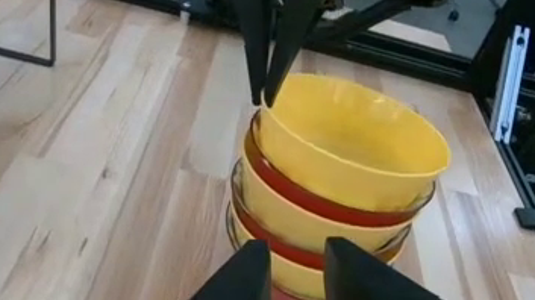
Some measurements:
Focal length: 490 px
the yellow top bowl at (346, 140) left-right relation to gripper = Right
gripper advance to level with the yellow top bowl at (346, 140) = 22 centimetres
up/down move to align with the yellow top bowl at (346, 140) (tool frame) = 3 centimetres down
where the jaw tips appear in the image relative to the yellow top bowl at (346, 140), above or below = Below
